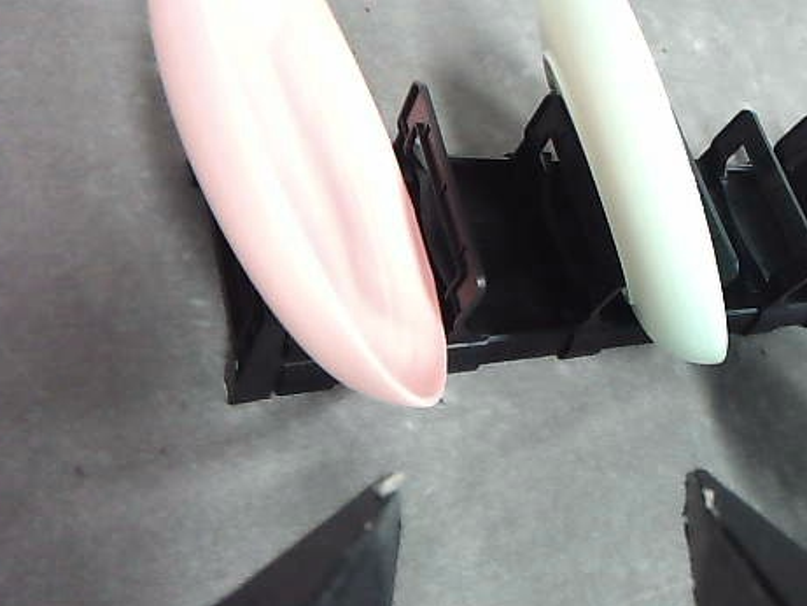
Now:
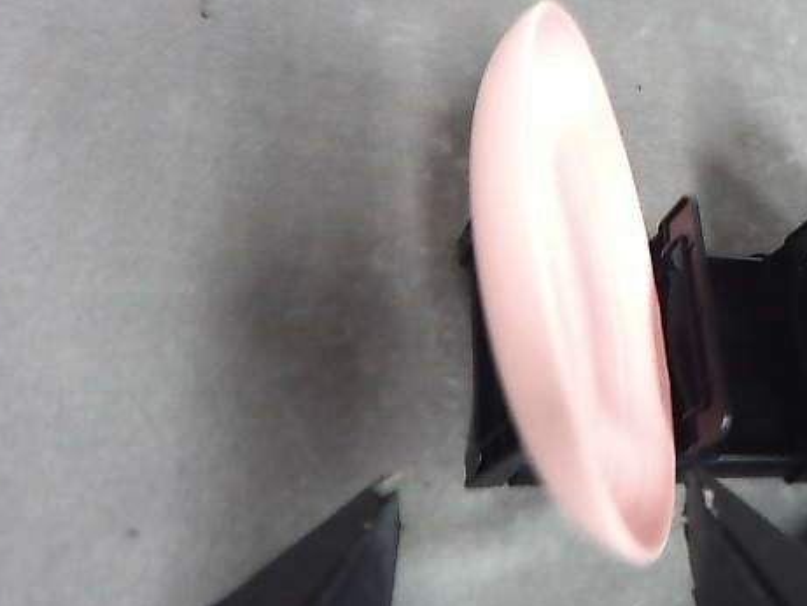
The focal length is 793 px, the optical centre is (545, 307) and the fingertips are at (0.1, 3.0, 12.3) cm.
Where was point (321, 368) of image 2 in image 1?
[38, 301]
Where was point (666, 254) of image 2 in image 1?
[408, 150]
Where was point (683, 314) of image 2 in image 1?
[434, 207]
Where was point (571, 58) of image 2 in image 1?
out of view
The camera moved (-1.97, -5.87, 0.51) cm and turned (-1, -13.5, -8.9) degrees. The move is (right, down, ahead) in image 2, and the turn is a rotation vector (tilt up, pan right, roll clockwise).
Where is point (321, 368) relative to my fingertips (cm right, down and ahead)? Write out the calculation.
In image 1: (38, 301)
Lens distortion: small
Without the rotation = (38, 301) rotated by (1, 13.5, 8.9) degrees = (277, 232)
Parallax in y = 232 − 368 = -136 px
Pixels from centre = 232 − 307 = -75 px
Depth = (focal length × move down − pixels from centre × move ahead) ÷ parallax = (793 × (-5.87) − (-75) × 0.51) ÷ (-136) = (-4654.91 − (-38.25)) ÷ (-136) = -4616.66 ÷ (-136) = 33.9 cm
Right of the camera = (x − centre x) × depth ÷ focal length = (321 − 545) × 33.9 ÷ 793 = -9.6 cm
Down from the camera = (y − centre y) × depth ÷ focal length = (368 − 307) × 33.9 ÷ 793 = 2.6 cm
Offset = (right, down, depth) − fingertips = (-9.6, 2.6, 33.9) − (0.1, 3.0, 12.3) = (-9.7, -0.4, 21.6) cm
Between the fingers? no
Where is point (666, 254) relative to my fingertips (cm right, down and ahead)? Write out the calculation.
In image 1: (408, 150)
Lens distortion: small
Without the rotation = (408, 150) rotated by (1, 13.5, 8.9) degrees = (622, 132)
Parallax in y = 132 − 254 = -122 px
Pixels from centre = 132 − 307 = -175 px
Depth = (focal length × move down − pixels from centre × move ahead) ÷ parallax = (793 × (-5.87) − (-175) × 0.51) ÷ (-122) = (-4654.91 − (-89.25)) ÷ (-122) = -4565.66 ÷ (-122) = 37.4 cm
Right of the camera = (x − centre x) × depth ÷ focal length = (666 − 545) × 37.4 ÷ 793 = 5.7 cm
Down from the camera = (y − centre y) × depth ÷ focal length = (254 − 307) × 37.4 ÷ 793 = -2.5 cm
Offset = (right, down, depth) − fingertips = (5.7, -2.5, 37.4) − (0.1, 3.0, 12.3) = (5.6, -5.5, 25.1) cm
Between the fingers? no
